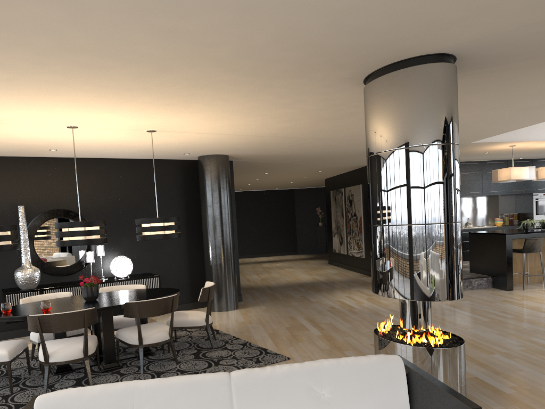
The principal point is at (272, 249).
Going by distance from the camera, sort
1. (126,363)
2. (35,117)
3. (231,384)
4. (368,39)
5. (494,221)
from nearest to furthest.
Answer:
(231,384)
(368,39)
(35,117)
(126,363)
(494,221)

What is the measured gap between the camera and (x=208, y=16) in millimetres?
2611

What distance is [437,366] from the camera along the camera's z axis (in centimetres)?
362

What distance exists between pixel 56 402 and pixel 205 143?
5131 millimetres

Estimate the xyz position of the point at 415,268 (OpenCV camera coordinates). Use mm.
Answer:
(1106, 148, 3638)

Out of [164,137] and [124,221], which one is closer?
[164,137]

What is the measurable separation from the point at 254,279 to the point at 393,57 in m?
9.21

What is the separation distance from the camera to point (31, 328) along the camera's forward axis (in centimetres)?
453

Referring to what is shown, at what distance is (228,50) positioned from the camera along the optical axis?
3.16 meters

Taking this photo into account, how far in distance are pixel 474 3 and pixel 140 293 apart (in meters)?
4.55

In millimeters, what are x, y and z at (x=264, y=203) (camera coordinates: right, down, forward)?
(-316, -1900, 19263)

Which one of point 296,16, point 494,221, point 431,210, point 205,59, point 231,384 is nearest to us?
point 231,384

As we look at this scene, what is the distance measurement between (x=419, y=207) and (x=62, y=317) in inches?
134

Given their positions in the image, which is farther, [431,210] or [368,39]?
[431,210]

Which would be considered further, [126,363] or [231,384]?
[126,363]

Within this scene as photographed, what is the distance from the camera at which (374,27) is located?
2.91 m

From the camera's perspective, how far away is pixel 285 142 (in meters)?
7.25

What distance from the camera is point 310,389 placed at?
249 centimetres

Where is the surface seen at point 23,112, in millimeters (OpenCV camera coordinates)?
(-2376, -1309, 4476)

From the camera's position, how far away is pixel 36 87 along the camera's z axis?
12.2 ft

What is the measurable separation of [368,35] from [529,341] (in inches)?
165

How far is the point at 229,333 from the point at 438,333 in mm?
3566

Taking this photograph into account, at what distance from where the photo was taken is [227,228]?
8227mm
